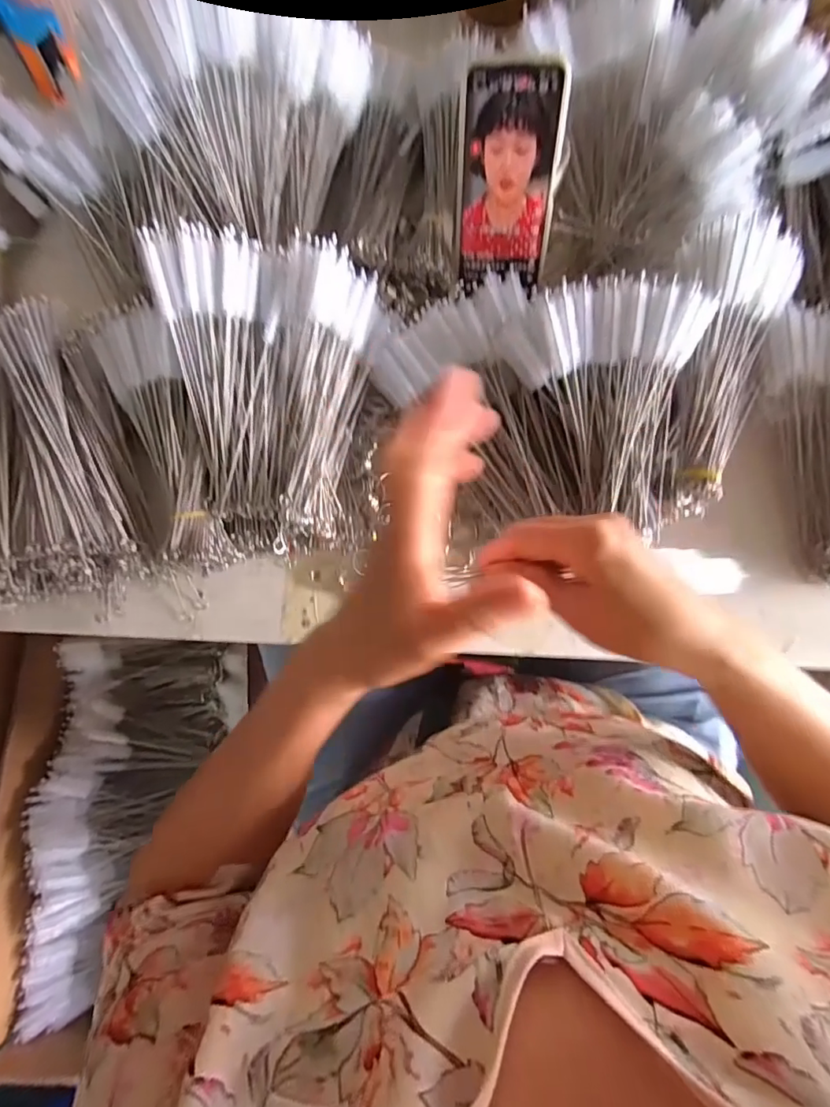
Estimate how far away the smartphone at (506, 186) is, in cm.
40.9
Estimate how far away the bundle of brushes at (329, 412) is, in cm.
40.1
